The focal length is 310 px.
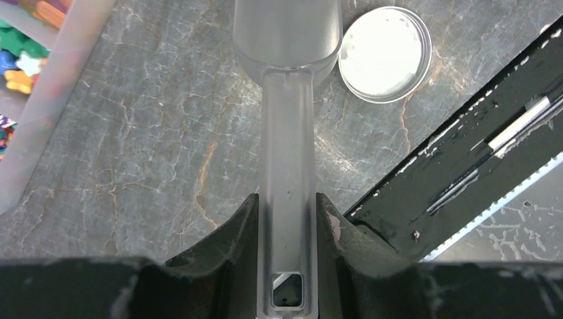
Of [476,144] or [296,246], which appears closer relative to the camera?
[296,246]

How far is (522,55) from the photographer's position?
28.6cm

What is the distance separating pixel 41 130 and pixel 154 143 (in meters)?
0.10

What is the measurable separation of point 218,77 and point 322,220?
228mm

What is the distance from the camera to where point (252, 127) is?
0.32m

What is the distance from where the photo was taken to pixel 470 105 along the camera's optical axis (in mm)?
305

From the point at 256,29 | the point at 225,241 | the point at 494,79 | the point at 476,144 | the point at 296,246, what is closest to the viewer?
the point at 225,241

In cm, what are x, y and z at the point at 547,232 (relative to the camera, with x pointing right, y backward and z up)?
(32.4, -35.9, -8.9)

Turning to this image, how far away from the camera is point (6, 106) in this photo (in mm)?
266

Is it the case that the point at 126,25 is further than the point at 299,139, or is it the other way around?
the point at 126,25

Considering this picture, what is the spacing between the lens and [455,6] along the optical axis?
0.27 metres

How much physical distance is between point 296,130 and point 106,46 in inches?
9.60

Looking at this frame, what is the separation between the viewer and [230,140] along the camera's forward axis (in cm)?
32.3

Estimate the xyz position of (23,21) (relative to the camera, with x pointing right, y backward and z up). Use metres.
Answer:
(-0.197, -0.239, 0.105)

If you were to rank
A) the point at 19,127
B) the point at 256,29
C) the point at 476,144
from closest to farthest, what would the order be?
the point at 256,29 → the point at 19,127 → the point at 476,144

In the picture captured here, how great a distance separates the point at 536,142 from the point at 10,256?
0.62 metres

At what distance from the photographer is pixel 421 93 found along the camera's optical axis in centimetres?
30.0

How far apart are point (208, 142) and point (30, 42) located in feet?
0.56

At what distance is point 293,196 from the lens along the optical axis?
0.13 m

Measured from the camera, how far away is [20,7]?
0.25m

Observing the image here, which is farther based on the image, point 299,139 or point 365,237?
point 299,139

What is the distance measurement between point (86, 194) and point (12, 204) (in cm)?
7.6

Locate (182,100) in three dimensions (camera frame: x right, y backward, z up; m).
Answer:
(-0.098, -0.306, 0.059)
